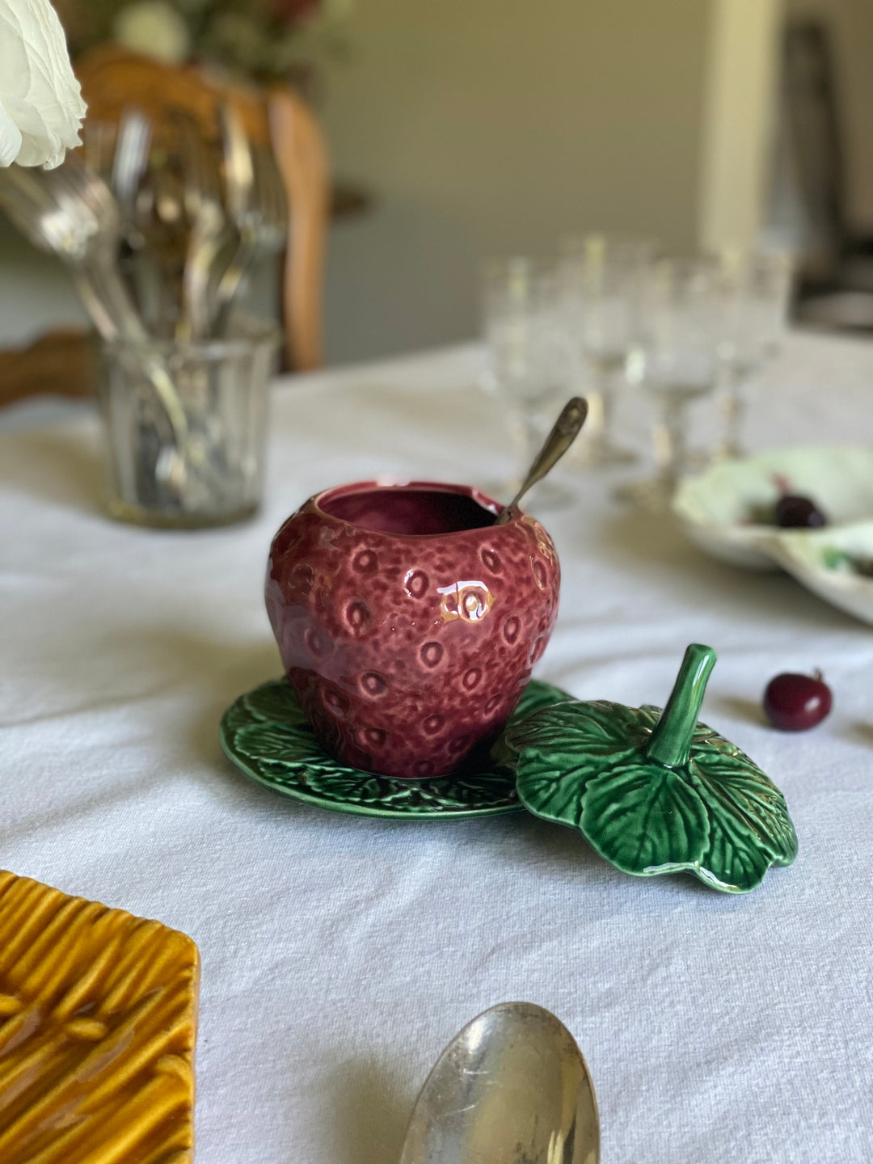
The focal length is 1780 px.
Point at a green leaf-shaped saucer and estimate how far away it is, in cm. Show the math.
Pixel: (343, 787)
Opposite edges: (221, 745), (515, 783)
Size in the image = √((515 − 221)² + (783 − 745)²) = 296 px
Actual size ≈ 10.0 cm
Distance = focal length × actual size ÷ size in the image = 1780 × 10.0 ÷ 296 = 60.1 cm
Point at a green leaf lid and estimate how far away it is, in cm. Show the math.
Pixel: (655, 787)
Opposite edges: (513, 729), (795, 845)
Size in the image = √((795 − 513)² + (845 − 729)²) = 305 px
Actual size ≈ 9.7 cm
Distance = focal length × actual size ÷ size in the image = 1780 × 9.7 ÷ 305 = 56.6 cm
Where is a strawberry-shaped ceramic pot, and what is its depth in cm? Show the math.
Pixel: (410, 621)
Opposite edges: (394, 774), (423, 483)
Size in the image = √((423 − 394)² + (774 − 483)²) = 292 px
Actual size ≈ 9.6 cm
Distance = focal length × actual size ÷ size in the image = 1780 × 9.6 ÷ 292 = 58.5 cm
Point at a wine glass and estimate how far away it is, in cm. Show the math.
Pixel: (675, 364)
Opposite edges: (656, 510), (689, 259)
Size in the image = √((689 − 656)² + (510 − 259)²) = 253 px
Actual size ≈ 13.7 cm
Distance = focal length × actual size ÷ size in the image = 1780 × 13.7 ÷ 253 = 96.4 cm
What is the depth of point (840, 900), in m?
0.573
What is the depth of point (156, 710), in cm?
67.8
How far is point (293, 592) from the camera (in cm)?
58.7
